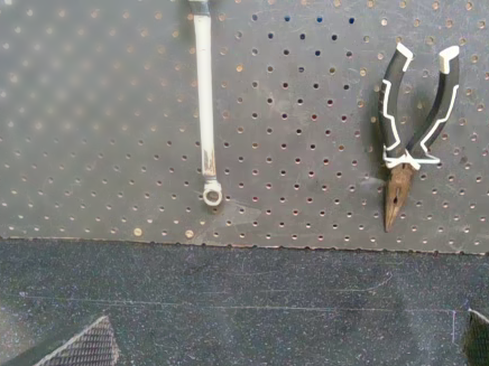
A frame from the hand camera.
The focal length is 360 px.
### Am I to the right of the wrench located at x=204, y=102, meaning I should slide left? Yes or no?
Yes.

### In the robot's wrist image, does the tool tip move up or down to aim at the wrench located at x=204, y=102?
up

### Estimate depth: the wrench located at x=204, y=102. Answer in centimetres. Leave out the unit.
31.0

